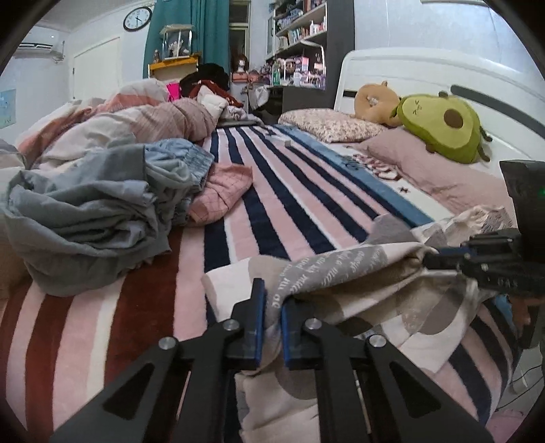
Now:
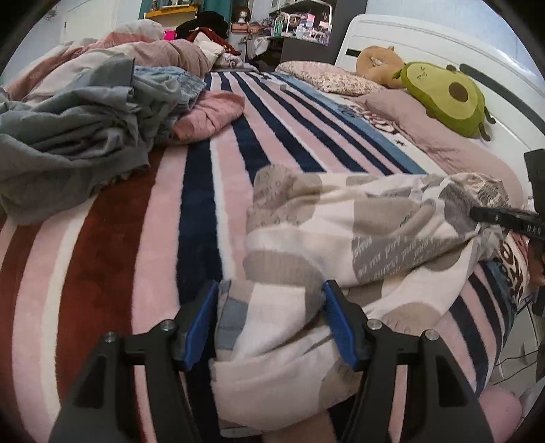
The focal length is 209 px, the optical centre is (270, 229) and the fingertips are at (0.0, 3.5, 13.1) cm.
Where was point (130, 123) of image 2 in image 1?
[149, 216]
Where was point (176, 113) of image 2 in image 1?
[190, 194]
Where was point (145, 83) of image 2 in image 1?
[158, 172]
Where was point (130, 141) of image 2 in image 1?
[151, 233]
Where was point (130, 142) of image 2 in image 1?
[152, 233]
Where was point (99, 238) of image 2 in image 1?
[133, 323]
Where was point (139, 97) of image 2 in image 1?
[153, 184]
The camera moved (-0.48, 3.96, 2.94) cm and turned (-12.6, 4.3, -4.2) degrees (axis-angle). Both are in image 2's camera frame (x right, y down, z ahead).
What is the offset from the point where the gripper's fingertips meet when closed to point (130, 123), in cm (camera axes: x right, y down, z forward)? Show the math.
In image 1: (149, 216)
Lens distortion: too large to triangulate
Depth by eye ≈ 15.7 cm
Right of the camera ≈ -14.3 cm
Down from the camera ≈ -10.8 cm
Offset = (right, down, depth) − fingertips = (-14.3, -10.8, 15.7) − (0.0, 3.5, 13.1) = (-14.3, -14.3, 2.6) cm
Between the fingers? no
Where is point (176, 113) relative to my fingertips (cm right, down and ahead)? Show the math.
In image 1: (190, 194)
Lens distortion: too large to triangulate
Depth by eye ≈ 24.6 cm
Right of the camera ≈ -13.5 cm
Down from the camera ≈ -16.7 cm
Offset = (right, down, depth) − fingertips = (-13.5, -16.7, 24.6) − (0.0, 3.5, 13.1) = (-13.5, -20.2, 11.5) cm
Between the fingers? no
